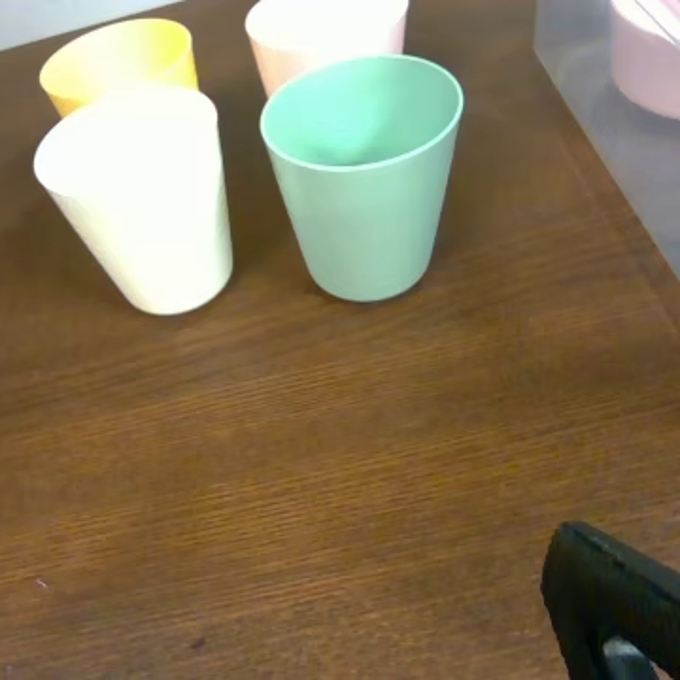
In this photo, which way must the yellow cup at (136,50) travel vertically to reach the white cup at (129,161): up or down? down
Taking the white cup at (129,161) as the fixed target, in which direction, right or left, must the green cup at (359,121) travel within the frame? left
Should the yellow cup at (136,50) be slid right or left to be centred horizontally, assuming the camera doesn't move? right
